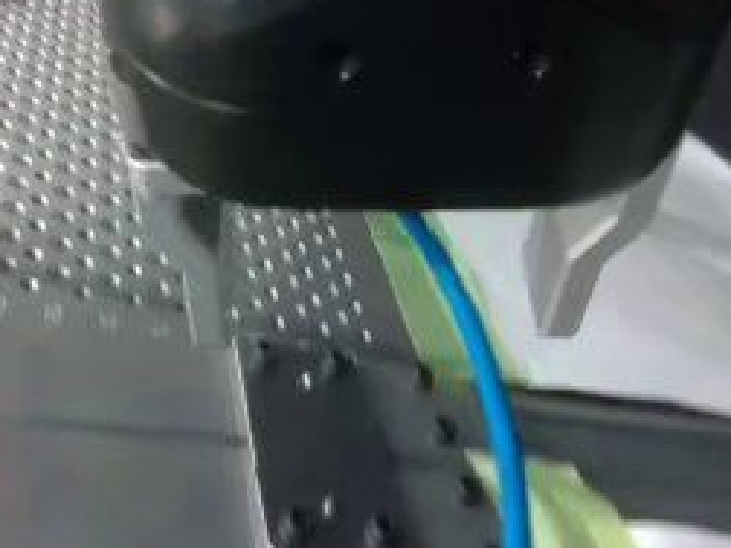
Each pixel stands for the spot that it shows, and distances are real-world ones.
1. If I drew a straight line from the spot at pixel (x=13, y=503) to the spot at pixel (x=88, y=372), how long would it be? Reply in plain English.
The segment joining the spot at pixel (x=13, y=503) and the spot at pixel (x=88, y=372) has a length of 62 millimetres.
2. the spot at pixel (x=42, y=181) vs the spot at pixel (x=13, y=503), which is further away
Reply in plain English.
Between the spot at pixel (x=42, y=181) and the spot at pixel (x=13, y=503), the more distant from the lens is the spot at pixel (x=42, y=181).
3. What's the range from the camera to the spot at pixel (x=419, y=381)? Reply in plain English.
From the viewpoint of this photo, the spot at pixel (x=419, y=381) is 365 millimetres away.
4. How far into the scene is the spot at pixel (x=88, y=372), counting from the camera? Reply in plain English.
The camera depth at the spot at pixel (x=88, y=372) is 304 millimetres.
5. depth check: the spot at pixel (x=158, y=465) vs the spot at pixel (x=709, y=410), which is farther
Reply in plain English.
Comparing how far the spot at pixel (x=158, y=465) and the spot at pixel (x=709, y=410) are from the camera, the farther is the spot at pixel (x=709, y=410).
